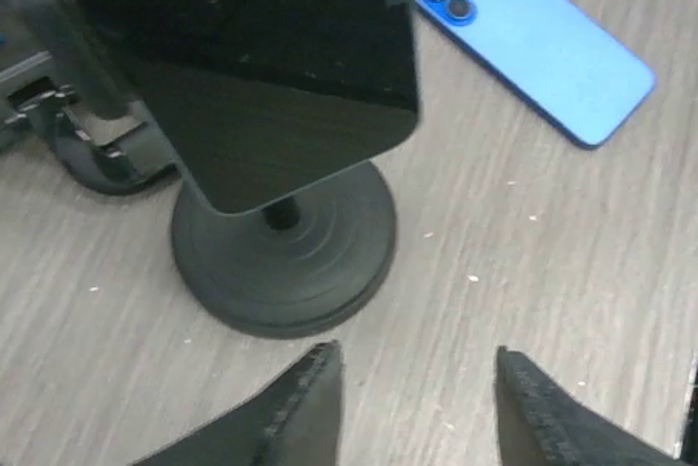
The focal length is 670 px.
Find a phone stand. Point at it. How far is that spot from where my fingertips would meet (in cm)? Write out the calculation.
Where the fingertips would meet: pixel (413, 359), depth: about 14.9 cm
Phone stand: pixel (285, 266), depth: about 32.4 cm
Ahead = object depth - fingertip depth = 32.4 - 14.9 = 17.5 cm
Right of the fingertips: about -6.6 cm
Down from the fingertips: about -2.3 cm
Straight-line distance = sqrt(ahead^2 + right^2 + down^2) = sqrt(17.5^2 + (-6.6)^2 + (-2.3)^2) = 18.8 cm
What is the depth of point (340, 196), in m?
0.34
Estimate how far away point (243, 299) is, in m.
0.32
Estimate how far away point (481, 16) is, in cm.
39.6
